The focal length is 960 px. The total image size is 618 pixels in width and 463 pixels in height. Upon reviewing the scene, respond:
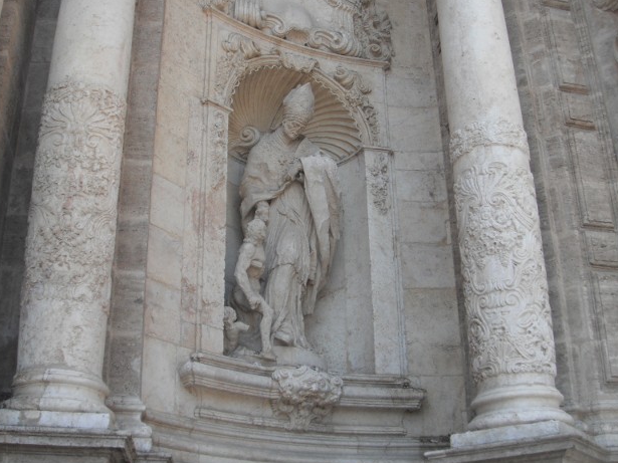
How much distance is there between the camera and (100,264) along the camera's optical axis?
7.11m

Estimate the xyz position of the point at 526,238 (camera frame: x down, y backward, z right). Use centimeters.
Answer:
(6, -799, 179)

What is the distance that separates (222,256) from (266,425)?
62.8 inches

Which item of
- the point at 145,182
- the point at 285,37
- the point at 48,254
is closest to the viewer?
the point at 48,254

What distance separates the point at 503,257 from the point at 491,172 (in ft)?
2.59

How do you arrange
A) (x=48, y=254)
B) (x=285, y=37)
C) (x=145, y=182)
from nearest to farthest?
(x=48, y=254) < (x=145, y=182) < (x=285, y=37)

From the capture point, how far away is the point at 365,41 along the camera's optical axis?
10.8 meters

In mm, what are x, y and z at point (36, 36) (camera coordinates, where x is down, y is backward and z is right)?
(-1789, -8732, -2499)

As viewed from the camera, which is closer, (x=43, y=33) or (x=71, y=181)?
(x=71, y=181)

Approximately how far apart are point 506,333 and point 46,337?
11.6ft

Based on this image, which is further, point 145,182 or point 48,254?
point 145,182

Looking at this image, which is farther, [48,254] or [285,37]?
[285,37]

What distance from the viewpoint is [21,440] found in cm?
613

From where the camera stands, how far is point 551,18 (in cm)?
998

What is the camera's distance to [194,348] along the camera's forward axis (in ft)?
27.1

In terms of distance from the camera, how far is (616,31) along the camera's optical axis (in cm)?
992

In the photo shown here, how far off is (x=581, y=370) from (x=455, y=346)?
4.41 ft

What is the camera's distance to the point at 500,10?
915 cm

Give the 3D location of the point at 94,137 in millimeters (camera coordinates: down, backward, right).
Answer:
(-737, -7443, -1671)

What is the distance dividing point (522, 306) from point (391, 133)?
3.19m

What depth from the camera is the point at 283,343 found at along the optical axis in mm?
9084

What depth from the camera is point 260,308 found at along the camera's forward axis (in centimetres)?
902

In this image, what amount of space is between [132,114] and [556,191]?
3.97 metres
